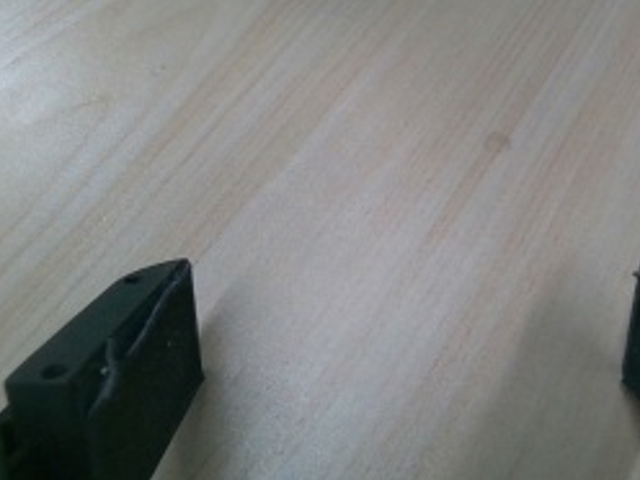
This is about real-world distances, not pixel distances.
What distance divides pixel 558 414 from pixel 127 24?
14.1 centimetres

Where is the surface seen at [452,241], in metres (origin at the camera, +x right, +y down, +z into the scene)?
(0.028, 0.000, 0.118)

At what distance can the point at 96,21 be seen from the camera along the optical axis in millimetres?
155

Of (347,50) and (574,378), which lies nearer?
(574,378)

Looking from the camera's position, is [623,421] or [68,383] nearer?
[68,383]

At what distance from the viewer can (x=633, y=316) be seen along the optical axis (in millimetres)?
82

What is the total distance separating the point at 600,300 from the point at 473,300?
0.085 feet

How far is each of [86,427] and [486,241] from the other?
0.277 feet

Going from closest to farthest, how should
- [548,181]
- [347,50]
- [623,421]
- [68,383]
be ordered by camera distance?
[68,383]
[623,421]
[548,181]
[347,50]

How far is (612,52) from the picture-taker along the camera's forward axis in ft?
0.468

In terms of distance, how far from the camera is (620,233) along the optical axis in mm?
116

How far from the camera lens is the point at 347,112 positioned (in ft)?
0.447

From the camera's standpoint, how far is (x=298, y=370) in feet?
0.348

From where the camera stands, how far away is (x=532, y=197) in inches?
4.80

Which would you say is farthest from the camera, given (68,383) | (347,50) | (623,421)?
(347,50)

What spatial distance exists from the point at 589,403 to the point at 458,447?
0.086 ft

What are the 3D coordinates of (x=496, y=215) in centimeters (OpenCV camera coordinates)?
(3.9, -0.5, 12.0)

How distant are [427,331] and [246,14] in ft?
0.328

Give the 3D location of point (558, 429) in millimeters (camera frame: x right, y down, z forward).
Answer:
(43, 34, 98)

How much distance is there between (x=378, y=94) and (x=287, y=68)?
0.95 inches

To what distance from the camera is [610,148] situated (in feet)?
0.418

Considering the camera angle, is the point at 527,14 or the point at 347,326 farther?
the point at 527,14

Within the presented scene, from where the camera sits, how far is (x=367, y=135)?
0.435 feet
